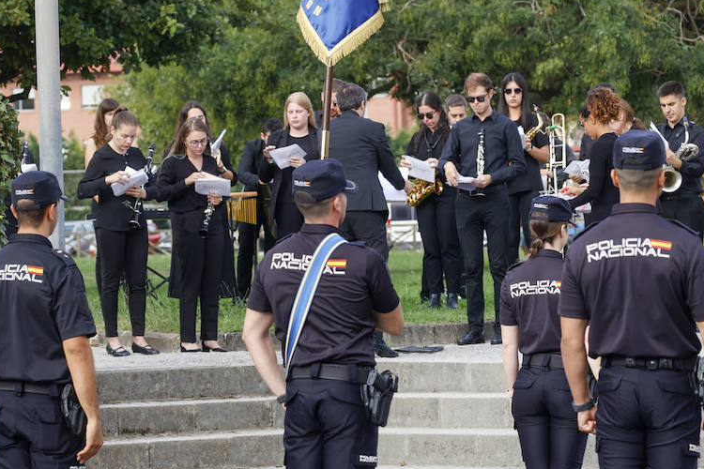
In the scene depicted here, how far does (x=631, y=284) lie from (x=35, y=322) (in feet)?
8.46

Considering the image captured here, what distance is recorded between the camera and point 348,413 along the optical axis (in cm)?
666

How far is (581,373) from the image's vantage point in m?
6.56

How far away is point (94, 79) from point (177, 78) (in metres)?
6.75

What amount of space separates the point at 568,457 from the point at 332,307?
224cm

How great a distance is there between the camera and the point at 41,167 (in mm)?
13353

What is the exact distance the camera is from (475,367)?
13022 mm

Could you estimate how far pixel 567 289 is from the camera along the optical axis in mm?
6531

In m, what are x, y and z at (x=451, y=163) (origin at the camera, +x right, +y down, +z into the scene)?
(0.85, -0.60, 13.64)

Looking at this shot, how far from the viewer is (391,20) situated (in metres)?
30.1

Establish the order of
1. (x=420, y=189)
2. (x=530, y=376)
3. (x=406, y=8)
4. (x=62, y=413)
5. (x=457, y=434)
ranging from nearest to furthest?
1. (x=62, y=413)
2. (x=530, y=376)
3. (x=457, y=434)
4. (x=420, y=189)
5. (x=406, y=8)

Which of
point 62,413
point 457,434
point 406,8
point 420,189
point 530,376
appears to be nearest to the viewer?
point 62,413

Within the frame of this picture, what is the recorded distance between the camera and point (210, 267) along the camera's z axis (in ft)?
44.7

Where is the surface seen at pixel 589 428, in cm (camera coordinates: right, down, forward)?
(100, 81, 667)

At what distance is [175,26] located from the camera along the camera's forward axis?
82.0ft

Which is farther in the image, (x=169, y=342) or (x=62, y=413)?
(x=169, y=342)

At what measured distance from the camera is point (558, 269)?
8.58m

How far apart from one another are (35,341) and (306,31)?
25.2ft

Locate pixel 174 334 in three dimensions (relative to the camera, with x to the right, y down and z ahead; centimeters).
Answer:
(-161, 91, 1455)

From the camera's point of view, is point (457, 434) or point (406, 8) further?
point (406, 8)

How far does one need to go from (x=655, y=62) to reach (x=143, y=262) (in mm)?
17671

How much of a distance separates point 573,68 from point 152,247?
1243 centimetres
